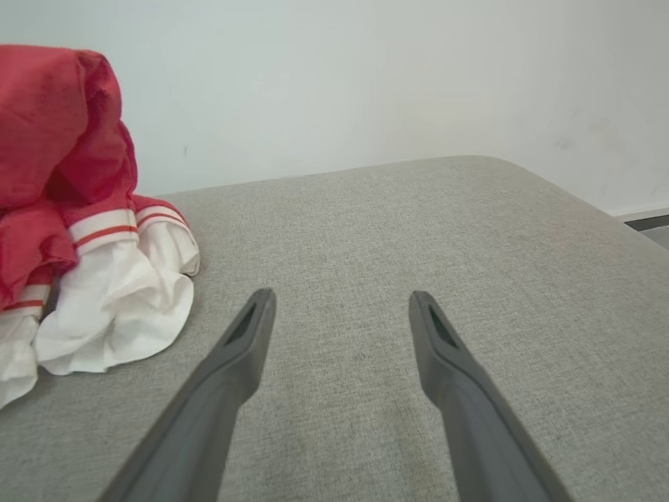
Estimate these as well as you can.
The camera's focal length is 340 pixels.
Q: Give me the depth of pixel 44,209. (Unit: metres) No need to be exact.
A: 0.18
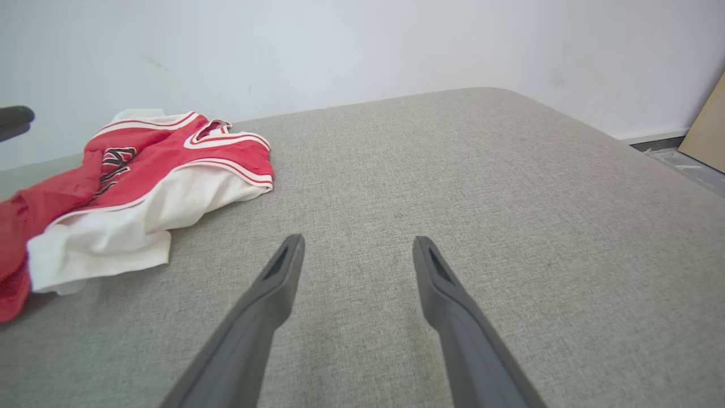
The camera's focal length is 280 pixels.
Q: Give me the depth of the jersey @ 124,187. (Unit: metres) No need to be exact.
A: 0.19
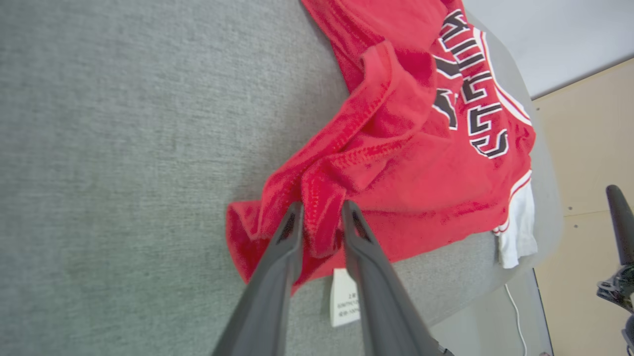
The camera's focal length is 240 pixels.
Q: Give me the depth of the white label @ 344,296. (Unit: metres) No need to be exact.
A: 0.14
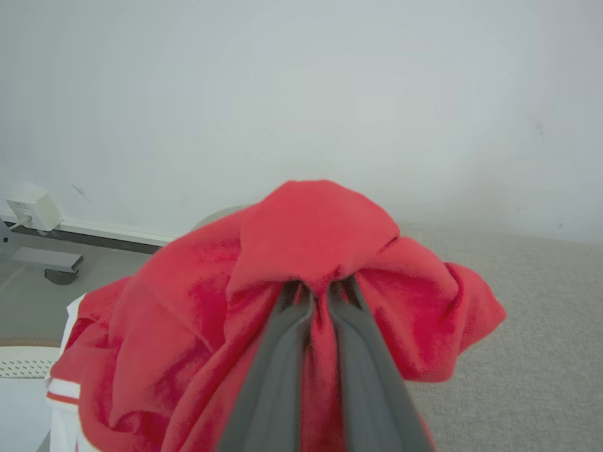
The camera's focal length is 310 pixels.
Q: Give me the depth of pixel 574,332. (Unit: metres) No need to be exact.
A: 0.24
